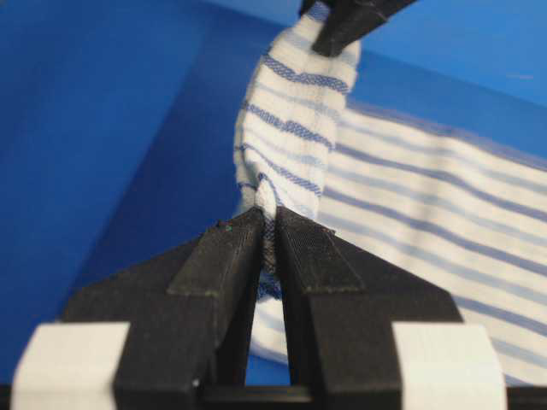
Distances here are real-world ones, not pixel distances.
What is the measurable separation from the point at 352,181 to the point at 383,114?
45 mm

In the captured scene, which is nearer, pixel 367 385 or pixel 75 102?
pixel 367 385

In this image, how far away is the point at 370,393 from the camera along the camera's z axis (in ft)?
0.220

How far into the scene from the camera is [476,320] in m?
0.250

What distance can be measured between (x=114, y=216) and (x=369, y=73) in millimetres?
160

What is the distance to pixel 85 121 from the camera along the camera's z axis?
284 mm

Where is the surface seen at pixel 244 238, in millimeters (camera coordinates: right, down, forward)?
(-4, 8, 117)

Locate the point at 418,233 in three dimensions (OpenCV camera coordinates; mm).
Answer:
(77, 17, 267)

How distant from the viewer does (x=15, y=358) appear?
0.234 meters

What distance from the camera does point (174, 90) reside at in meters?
0.294

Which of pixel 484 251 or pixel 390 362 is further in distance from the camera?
pixel 484 251

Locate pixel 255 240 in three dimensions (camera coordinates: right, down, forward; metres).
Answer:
(-0.002, 0.010, 0.128)

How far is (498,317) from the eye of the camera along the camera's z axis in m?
0.251

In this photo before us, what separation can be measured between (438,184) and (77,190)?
0.181 meters

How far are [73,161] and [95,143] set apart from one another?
1.4 centimetres

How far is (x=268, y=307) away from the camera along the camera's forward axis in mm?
246

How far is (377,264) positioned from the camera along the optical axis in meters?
0.107

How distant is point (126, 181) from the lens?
27.1 centimetres

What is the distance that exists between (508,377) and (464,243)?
64 millimetres

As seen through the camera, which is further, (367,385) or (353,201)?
(353,201)

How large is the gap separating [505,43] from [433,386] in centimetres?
28.3
